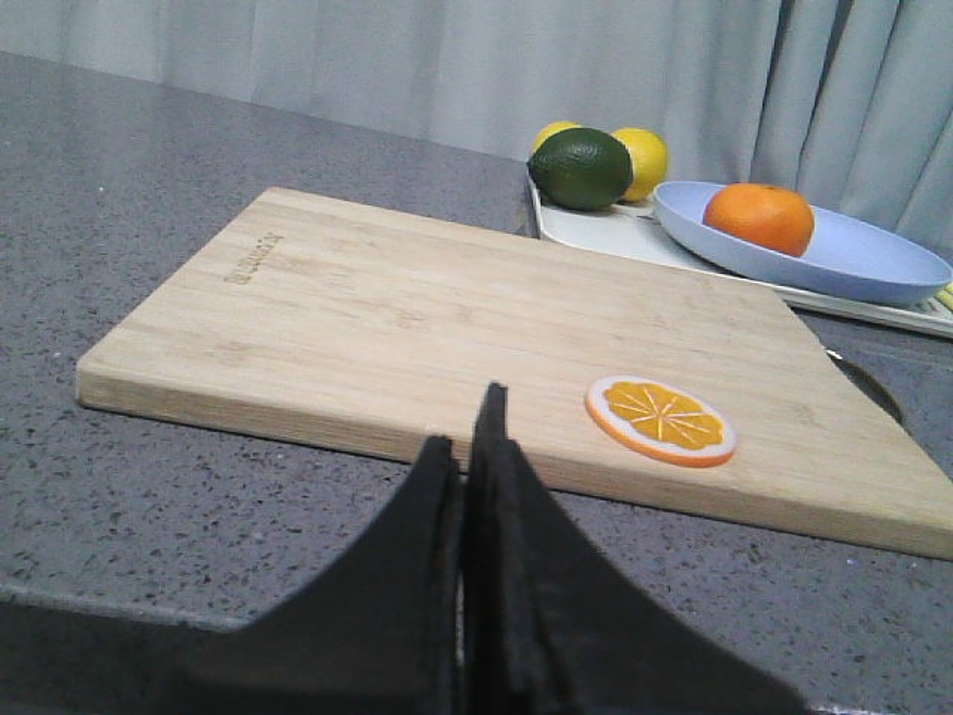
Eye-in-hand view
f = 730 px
Q: What distance separates the cutting board from the camera?
A: Maybe 0.310 m.
Q: Need the orange at pixel (772, 216)'s length.
A: I'd guess 0.072 m.
